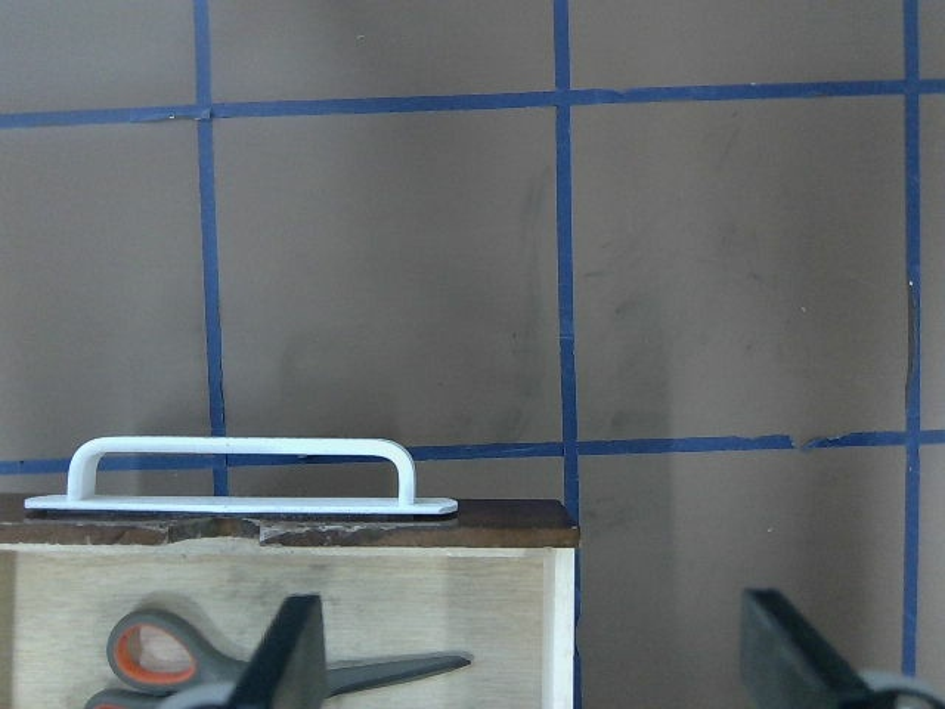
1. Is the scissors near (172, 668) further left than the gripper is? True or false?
True
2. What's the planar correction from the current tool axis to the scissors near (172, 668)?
0.174 m left, then 0.126 m down.
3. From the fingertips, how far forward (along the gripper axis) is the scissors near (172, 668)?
Approximately 0.192 m.
